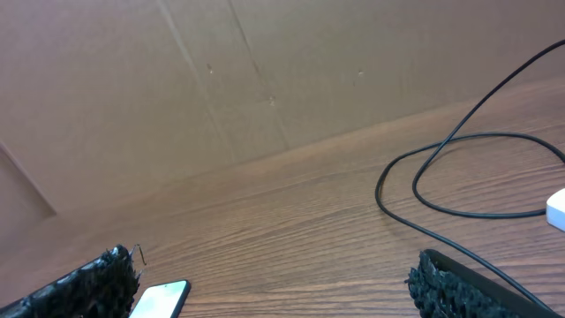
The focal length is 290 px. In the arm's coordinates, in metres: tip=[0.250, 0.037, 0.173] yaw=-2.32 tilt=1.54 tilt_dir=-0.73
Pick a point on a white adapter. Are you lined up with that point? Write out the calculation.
White adapter: at (556, 201)
Going straight down, the gripper lands: below the image
Error right in the image ≈ 0.206 m
Error up in the image ≈ 0.150 m
Image right, in the arm's axes = (cos(yaw), sin(yaw)) = (cos(-2.32), sin(-2.32)) = (-0.681, -0.732)
Image up, in the arm's axes = (-sin(yaw), cos(yaw)) = (0.732, -0.681)
Move = error right × image right + error up × image up = 0.206 × (-0.681, -0.732) + 0.150 × (0.732, -0.681) = (-0.030, -0.253) m
Target = tip + move = (0.250, 0.037) + (-0.030, -0.253) = (0.220, -0.216) m
Length of the move = √((-0.030)² + (-0.253)²) = 0.255 m
Lined up (within 0.02 m)? 0.255 ≥ 0.02, so no
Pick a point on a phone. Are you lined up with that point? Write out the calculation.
Phone: at (163, 297)
Going straight down, the gripper lands: below the image
Error right in the image ≈ -0.240 m
Error up in the image ≈ 0.184 m
Image right, in the arm's axes = (cos(yaw), sin(yaw)) = (cos(-2.32), sin(-2.32)) = (-0.681, -0.732)
Image up, in the arm's axes = (-sin(yaw), cos(yaw)) = (0.732, -0.681)
Move = error right × image right + error up × image up = -0.240 × (-0.681, -0.732) + 0.184 × (0.732, -0.681) = (0.298, 0.050) m
Target = tip + move = (0.250, 0.037) + (0.298, 0.050) = (0.548, 0.087) m
Length of the move = √(0.298² + 0.050²) = 0.302 m
Lined up (within 0.02 m)? 0.302 ≥ 0.02, so no
